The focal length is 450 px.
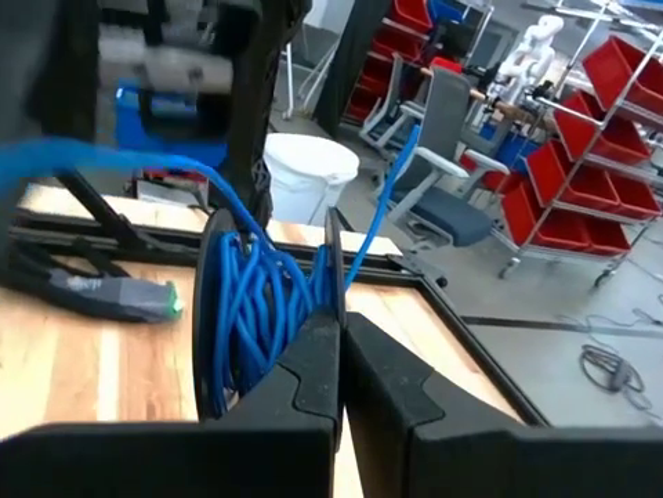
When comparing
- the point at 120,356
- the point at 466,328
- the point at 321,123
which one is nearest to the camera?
the point at 120,356

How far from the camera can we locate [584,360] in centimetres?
260.3

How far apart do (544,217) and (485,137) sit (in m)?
0.842

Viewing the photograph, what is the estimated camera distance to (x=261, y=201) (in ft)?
2.178

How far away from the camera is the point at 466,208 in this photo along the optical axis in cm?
231.2

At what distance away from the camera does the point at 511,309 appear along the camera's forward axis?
2829mm

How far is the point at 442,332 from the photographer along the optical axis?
75.5 centimetres

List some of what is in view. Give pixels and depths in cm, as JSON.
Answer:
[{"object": "coil", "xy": [256, 318], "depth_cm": 12.1}]

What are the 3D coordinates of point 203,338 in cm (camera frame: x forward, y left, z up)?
(11.4, 3.3, -2.3)

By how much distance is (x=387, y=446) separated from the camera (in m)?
0.067

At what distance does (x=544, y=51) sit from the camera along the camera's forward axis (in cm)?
320.2

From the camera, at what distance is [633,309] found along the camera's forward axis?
3.628 m

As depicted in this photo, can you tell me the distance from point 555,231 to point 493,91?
1101mm

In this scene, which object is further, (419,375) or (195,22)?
(195,22)

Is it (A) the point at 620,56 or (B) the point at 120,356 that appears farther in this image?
(A) the point at 620,56

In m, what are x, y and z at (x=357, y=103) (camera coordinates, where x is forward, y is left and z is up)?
(4.494, -0.245, 1.452)

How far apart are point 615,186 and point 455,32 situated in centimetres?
219.0

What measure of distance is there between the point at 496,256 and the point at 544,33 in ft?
5.153
